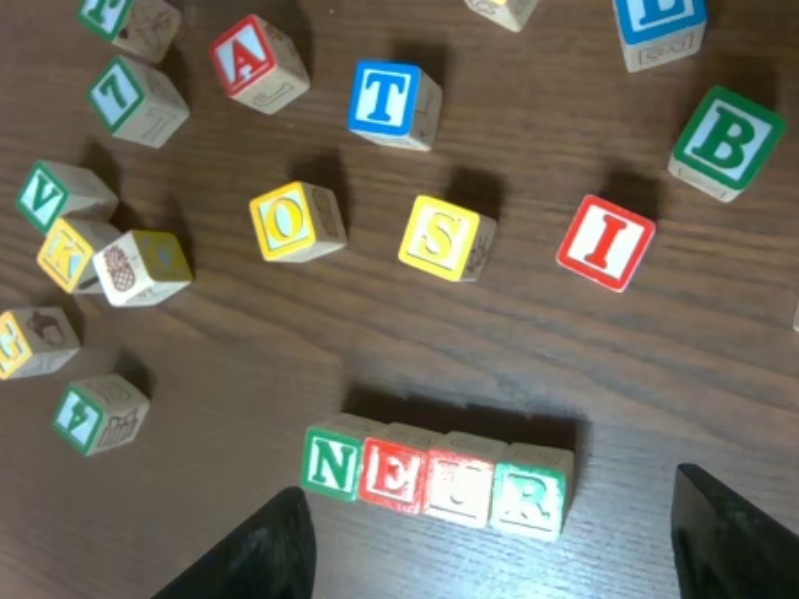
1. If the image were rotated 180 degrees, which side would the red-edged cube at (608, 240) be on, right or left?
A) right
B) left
B)
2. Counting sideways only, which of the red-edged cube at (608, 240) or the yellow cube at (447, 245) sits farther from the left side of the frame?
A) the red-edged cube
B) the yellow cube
A)
